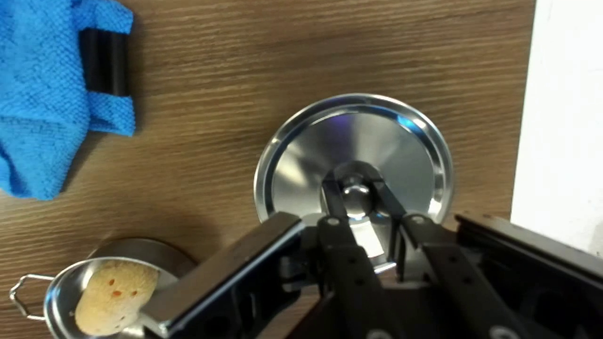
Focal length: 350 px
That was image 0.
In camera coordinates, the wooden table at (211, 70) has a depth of 18.5 centimetres.
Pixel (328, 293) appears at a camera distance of 9.0 centimetres.
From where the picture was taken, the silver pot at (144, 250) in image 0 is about 21.3 centimetres away.
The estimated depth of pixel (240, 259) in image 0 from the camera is 10.2 centimetres.
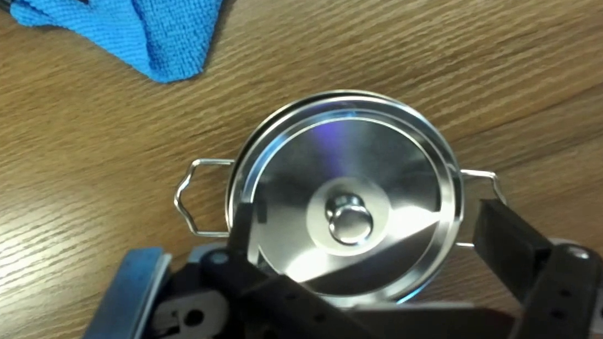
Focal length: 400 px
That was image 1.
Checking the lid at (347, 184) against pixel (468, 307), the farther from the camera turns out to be the lid at (347, 184).
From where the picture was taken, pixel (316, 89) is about 18.5 centimetres away.
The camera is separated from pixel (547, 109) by 18.6 centimetres.
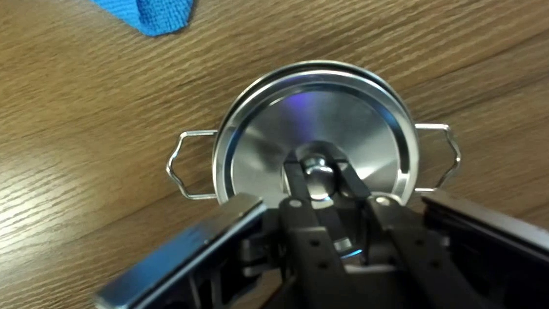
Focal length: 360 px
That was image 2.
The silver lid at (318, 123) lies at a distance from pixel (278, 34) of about 5.0 centimetres.
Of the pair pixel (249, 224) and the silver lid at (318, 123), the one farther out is the silver lid at (318, 123).
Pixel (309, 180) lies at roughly 16.4 centimetres from the camera.
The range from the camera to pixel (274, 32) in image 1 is 18.1 centimetres.
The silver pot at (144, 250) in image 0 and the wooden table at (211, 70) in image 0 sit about 11.8 centimetres from each other.
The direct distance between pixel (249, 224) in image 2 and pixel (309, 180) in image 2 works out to 5.7 centimetres.
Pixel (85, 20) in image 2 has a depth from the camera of 17.5 centimetres.
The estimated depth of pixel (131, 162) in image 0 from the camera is 20.4 centimetres.
